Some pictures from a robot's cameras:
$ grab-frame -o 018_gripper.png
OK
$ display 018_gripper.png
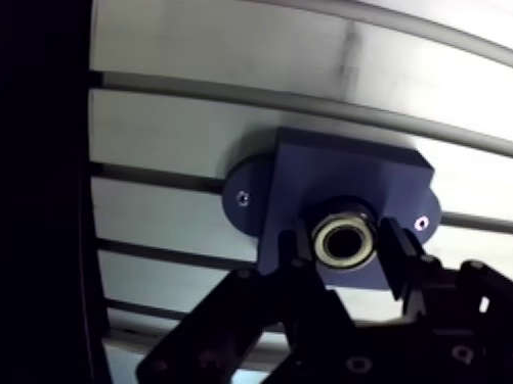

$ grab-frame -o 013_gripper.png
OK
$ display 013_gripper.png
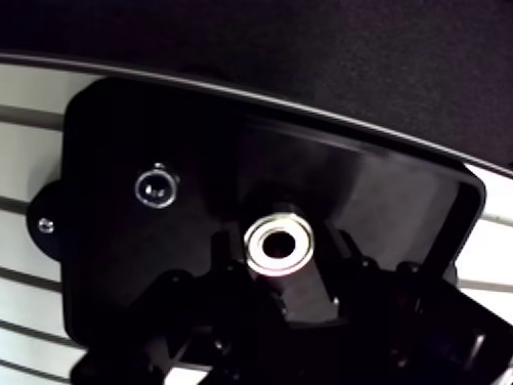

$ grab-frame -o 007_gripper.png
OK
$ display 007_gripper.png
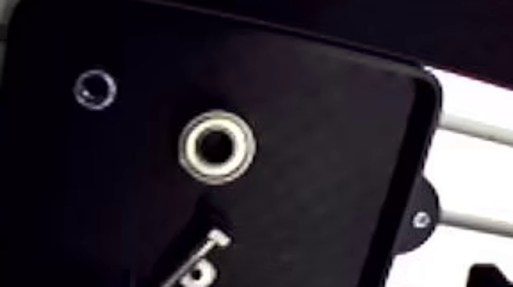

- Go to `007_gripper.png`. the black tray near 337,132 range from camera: 32.6 centimetres
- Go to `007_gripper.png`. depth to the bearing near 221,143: 31.7 centimetres
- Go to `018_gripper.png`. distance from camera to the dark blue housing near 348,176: 17.5 centimetres
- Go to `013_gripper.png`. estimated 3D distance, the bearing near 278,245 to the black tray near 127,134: 8.5 centimetres
